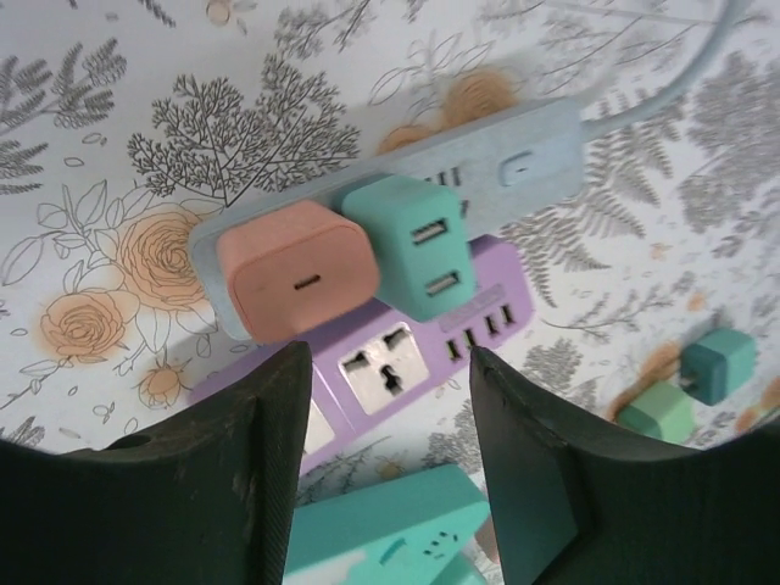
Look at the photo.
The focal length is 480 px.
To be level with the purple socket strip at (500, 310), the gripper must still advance 0.056 meters.
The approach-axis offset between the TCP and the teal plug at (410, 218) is 0.024 meters.
